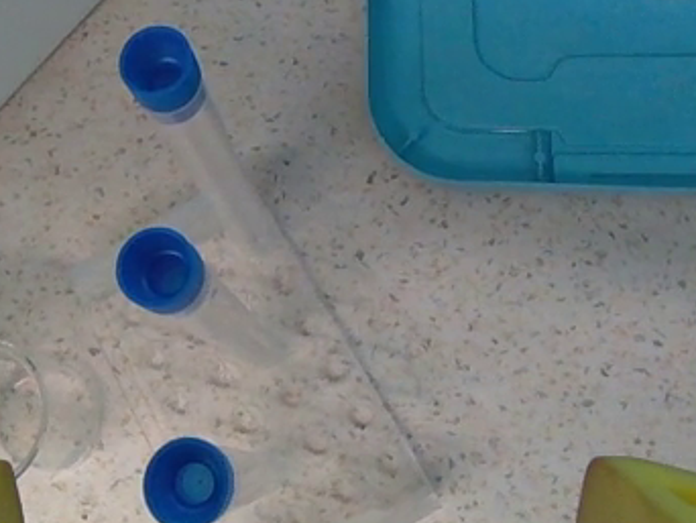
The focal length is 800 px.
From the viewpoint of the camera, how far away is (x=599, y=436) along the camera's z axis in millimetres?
296

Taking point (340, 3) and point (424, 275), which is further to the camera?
point (340, 3)

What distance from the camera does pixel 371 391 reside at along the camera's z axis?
301 mm

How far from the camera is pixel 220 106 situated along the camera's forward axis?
32.8 centimetres

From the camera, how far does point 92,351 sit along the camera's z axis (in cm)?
30.8

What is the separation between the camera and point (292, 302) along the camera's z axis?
30.9cm

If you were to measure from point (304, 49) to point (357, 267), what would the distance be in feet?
0.316

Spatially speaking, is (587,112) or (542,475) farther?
(587,112)

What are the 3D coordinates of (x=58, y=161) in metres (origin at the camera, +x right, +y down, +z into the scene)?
(-0.122, -0.042, 0.325)

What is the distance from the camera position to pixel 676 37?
1.057 feet

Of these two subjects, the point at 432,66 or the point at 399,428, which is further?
the point at 432,66

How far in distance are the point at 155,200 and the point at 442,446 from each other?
14.7cm

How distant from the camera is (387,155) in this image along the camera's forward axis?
31.9 cm

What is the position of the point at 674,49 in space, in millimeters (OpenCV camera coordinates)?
(130, -85, 321)

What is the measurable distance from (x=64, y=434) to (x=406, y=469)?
129mm

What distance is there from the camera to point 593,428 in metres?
0.297

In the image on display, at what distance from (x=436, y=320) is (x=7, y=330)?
6.66 inches
